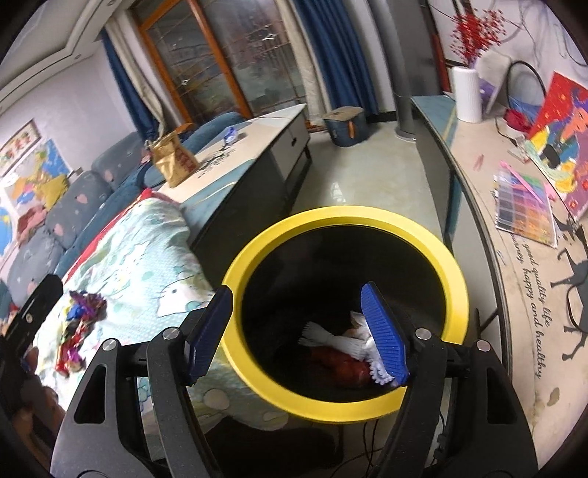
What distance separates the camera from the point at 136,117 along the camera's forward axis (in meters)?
2.00

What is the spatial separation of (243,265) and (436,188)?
2.543ft

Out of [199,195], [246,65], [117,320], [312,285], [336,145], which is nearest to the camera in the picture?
[117,320]

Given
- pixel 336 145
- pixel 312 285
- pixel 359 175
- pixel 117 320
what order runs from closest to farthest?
pixel 117 320
pixel 312 285
pixel 359 175
pixel 336 145

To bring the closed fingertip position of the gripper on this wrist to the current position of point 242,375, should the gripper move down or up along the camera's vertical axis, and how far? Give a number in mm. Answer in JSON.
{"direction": "down", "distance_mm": 83}

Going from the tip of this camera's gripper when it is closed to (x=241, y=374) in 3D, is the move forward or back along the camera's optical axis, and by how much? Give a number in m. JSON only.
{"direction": "forward", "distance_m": 0.034}

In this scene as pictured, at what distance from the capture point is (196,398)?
159 millimetres

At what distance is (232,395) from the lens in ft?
0.60

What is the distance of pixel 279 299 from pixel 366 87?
6.041 feet

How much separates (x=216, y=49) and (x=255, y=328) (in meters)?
2.56

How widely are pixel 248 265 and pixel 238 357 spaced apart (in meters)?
0.12

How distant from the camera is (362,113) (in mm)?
1466

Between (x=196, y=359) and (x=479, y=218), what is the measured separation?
46.2cm

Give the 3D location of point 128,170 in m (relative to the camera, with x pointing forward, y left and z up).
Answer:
(2.281, 2.147, 0.823)

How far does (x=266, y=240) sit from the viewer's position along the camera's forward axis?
297 millimetres

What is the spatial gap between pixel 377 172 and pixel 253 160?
0.77 m

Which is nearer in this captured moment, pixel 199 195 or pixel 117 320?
pixel 117 320

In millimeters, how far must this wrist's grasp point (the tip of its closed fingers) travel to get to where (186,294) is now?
173

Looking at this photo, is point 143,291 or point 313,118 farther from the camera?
point 313,118

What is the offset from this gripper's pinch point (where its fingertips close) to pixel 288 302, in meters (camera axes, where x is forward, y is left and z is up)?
(0.224, 0.010, -0.073)

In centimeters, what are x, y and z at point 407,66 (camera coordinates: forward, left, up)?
(102.1, -73.2, 108.1)

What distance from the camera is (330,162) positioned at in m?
1.50

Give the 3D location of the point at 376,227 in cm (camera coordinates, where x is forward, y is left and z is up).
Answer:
(30.0, -11.4, 1.0)

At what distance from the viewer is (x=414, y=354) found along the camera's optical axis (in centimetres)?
6.4

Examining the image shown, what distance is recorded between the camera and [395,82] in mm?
1176

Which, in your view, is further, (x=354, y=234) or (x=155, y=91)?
(x=155, y=91)

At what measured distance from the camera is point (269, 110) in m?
2.22
